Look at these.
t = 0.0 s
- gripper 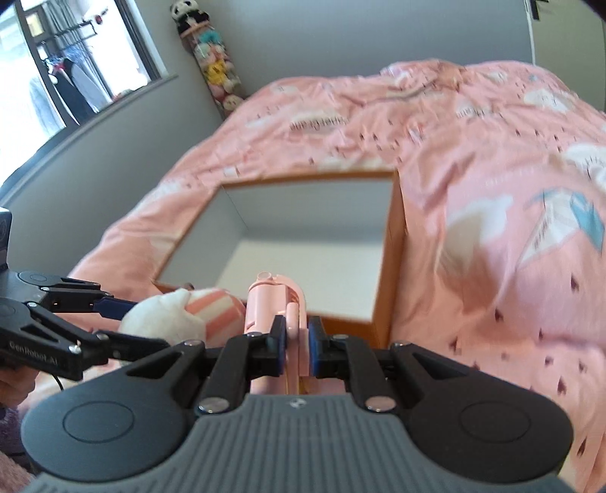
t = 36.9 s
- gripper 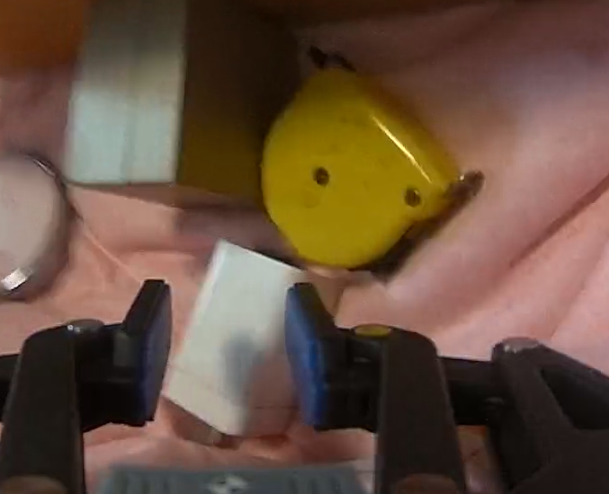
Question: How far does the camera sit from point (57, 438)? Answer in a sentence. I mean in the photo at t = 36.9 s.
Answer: Measured from the camera, point (57, 438) is 0.2 feet away.

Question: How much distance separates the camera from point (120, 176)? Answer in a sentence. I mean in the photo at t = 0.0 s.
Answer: From where the picture was taken, point (120, 176) is about 4.9 feet away.

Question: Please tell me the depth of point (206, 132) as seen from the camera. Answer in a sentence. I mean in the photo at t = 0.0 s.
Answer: The distance between the lens and point (206, 132) is 7.0 feet.

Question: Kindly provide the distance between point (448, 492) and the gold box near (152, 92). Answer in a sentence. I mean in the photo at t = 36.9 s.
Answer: The distance separating point (448, 492) and the gold box near (152, 92) is roughly 0.4 feet.

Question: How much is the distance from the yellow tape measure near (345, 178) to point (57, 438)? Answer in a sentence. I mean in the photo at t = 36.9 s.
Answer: The straight-line distance between the yellow tape measure near (345, 178) and point (57, 438) is 0.4 feet.

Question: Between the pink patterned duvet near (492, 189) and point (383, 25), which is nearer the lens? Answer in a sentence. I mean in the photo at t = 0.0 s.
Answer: Of point (383, 25) and the pink patterned duvet near (492, 189), nearest the camera position is the pink patterned duvet near (492, 189).

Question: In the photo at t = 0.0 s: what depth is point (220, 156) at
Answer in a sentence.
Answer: Along the camera's viewing axis, point (220, 156) is 2.8 feet out.

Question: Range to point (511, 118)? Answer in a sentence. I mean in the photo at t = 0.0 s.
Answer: Seen from the camera, point (511, 118) lies at a depth of 1.8 feet.

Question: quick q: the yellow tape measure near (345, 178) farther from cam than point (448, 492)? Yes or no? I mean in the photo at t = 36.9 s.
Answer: yes

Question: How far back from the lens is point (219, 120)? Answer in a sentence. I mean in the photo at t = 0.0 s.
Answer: Seen from the camera, point (219, 120) lies at a depth of 7.4 feet.

